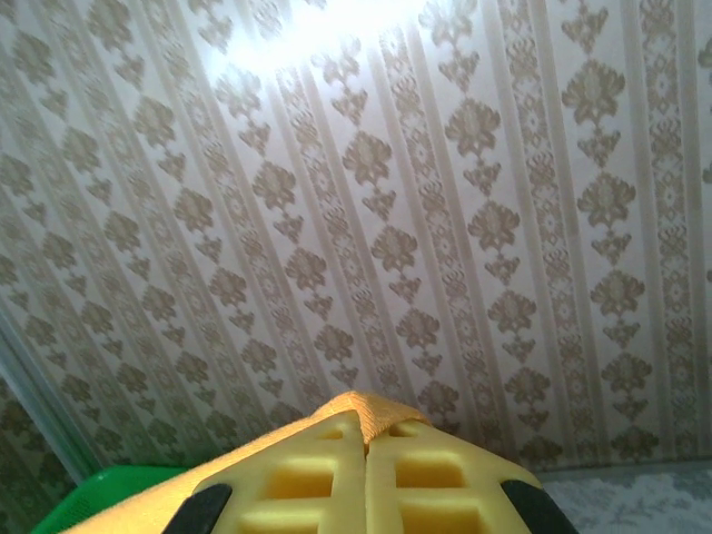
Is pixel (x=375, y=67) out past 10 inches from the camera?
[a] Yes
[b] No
[a]
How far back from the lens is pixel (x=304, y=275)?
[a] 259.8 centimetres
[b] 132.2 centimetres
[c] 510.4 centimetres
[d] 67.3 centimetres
[d]
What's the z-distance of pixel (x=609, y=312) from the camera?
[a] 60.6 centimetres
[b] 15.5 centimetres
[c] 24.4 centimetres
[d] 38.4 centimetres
[a]
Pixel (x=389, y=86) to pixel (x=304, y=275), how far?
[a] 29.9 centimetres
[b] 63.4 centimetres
[a]
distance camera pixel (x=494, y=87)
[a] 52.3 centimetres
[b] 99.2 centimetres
[a]
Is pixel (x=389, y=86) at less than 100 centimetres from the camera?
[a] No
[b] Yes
[b]
